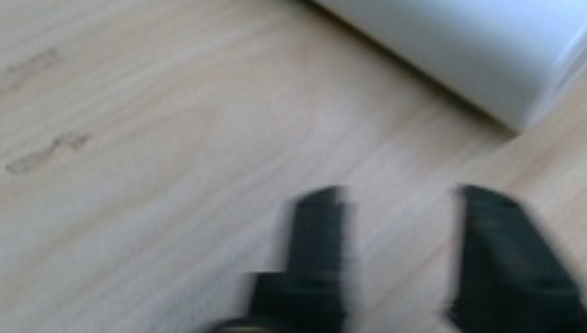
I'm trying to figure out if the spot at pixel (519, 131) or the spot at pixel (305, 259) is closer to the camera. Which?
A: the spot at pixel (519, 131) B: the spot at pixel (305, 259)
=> B: the spot at pixel (305, 259)
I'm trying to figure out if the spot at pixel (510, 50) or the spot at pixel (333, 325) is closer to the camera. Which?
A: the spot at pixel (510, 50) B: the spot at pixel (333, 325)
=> B: the spot at pixel (333, 325)
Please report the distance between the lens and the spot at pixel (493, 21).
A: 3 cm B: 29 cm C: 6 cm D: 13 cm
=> D: 13 cm
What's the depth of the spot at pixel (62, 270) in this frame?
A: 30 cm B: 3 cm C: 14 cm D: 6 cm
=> C: 14 cm
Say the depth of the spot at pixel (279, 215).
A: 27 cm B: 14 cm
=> B: 14 cm
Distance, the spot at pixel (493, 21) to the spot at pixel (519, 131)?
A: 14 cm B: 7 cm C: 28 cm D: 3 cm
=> D: 3 cm
